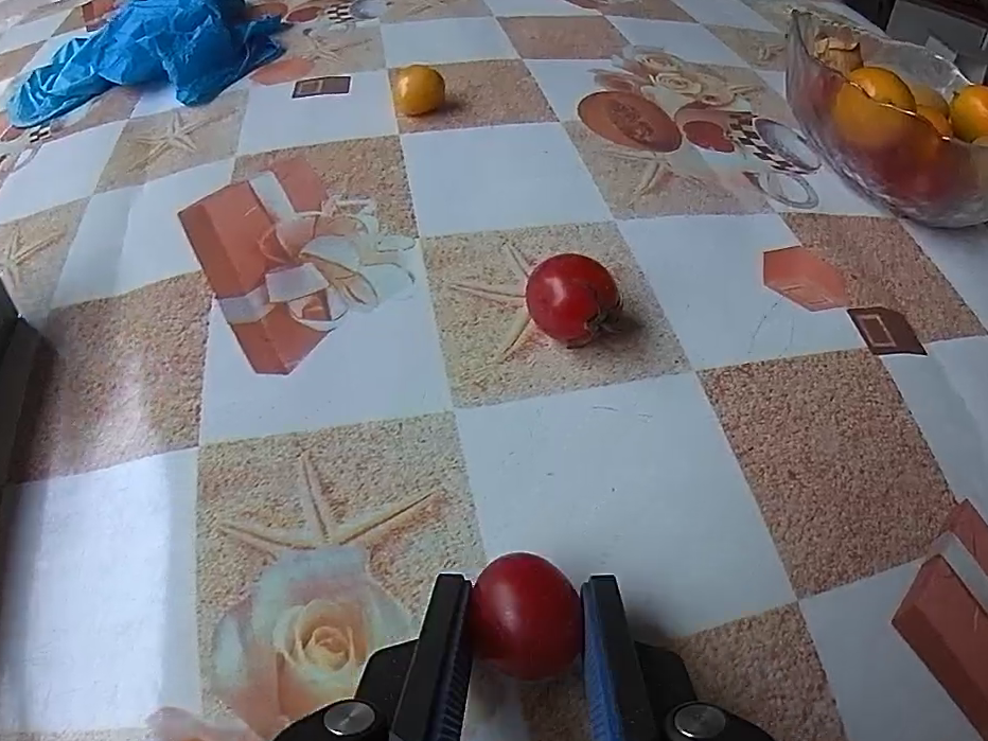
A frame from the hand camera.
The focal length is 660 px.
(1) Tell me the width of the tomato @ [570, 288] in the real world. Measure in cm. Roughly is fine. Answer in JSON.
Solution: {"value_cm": 2}
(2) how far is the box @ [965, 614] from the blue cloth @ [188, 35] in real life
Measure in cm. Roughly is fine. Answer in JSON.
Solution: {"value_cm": 38}
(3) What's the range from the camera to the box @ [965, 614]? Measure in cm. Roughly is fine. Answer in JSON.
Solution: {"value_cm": 13}
